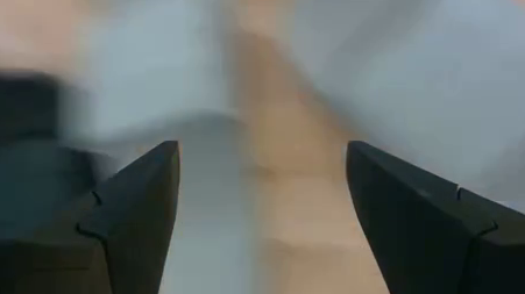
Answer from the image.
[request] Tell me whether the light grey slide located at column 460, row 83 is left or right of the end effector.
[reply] right
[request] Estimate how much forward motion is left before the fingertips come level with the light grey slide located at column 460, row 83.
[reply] 4.4 inches
